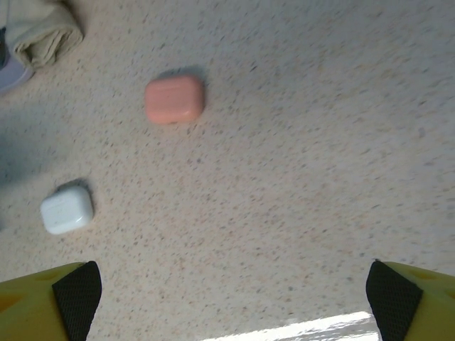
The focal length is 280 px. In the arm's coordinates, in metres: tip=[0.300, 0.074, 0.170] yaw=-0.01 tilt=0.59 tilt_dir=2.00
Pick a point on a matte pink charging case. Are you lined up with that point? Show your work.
Matte pink charging case: pixel (174, 99)
Where the gripper would land: (282, 224)
Error right in the image: about -0.095 m
Error up in the image: about 0.116 m
Image right, in the arm's axes = (cos(yaw), sin(yaw)) = (cos(-0.01), sin(-0.01)) = (1.000, -0.010)
Image up, in the arm's axes = (-sin(yaw), cos(yaw)) = (0.010, 1.000)
Move = error right * image right + error up * image up = -0.095 * (1.000, -0.010) + 0.116 * (0.010, 1.000) = (-0.094, 0.117) m
Goal = tip + move = (0.300, 0.074) + (-0.094, 0.117) = (0.206, 0.191) m
Length of the move = sqrt((-0.094)^2 + 0.117^2) = 0.150 m
Lined up (within 0.02 m)? 0.150 >= 0.02, so no
